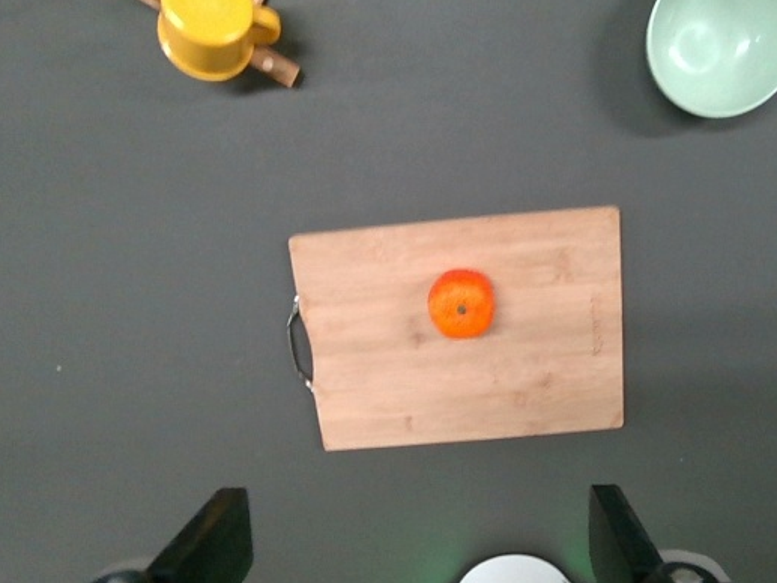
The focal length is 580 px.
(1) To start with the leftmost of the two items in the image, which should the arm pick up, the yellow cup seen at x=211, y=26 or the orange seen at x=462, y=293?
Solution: The yellow cup.
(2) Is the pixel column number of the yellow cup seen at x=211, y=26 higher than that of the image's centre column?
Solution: No.
